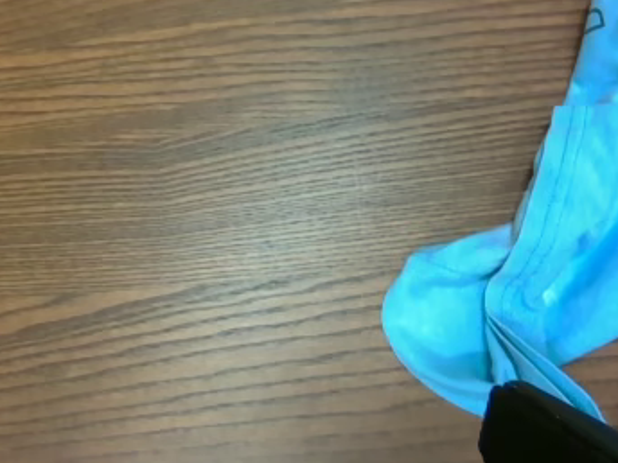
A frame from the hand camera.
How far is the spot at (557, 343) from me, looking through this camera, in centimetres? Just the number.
31.0

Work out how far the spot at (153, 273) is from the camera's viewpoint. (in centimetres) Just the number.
33.3

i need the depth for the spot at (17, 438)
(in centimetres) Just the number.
32.2

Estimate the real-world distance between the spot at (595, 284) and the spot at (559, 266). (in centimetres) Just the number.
1.8

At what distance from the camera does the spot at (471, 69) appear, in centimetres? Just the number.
34.4

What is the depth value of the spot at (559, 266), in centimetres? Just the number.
30.1

